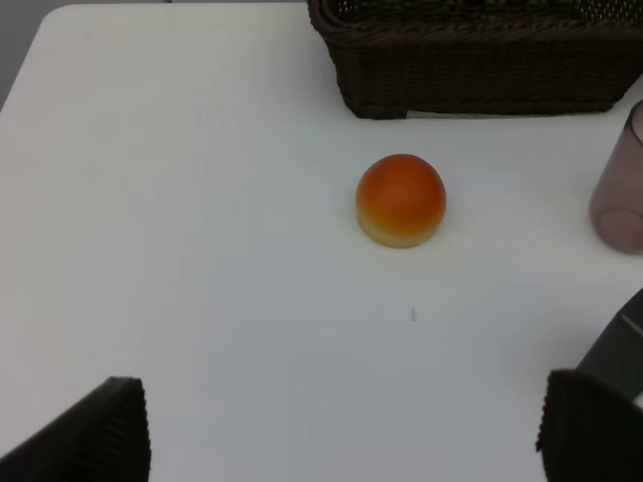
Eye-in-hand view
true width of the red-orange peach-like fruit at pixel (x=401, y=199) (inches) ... 2.5
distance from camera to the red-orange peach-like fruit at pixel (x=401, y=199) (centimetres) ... 42.3
